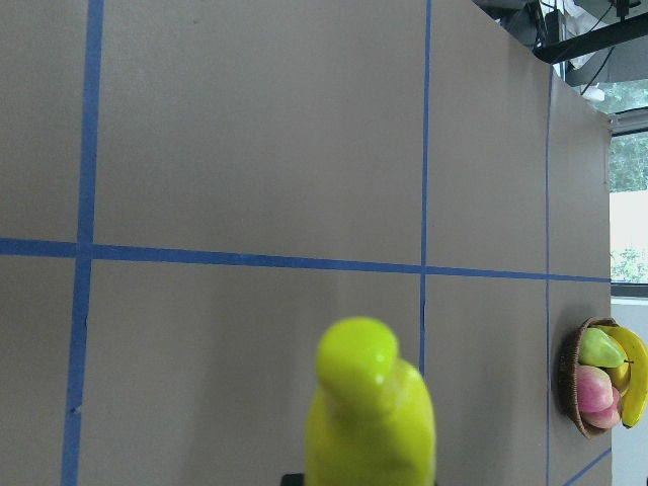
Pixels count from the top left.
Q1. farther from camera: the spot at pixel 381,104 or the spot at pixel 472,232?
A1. The spot at pixel 472,232

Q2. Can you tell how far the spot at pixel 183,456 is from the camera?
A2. 0.353 meters

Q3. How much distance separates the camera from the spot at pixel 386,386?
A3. 0.107 meters

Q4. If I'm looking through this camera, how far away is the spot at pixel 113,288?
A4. 0.321 meters

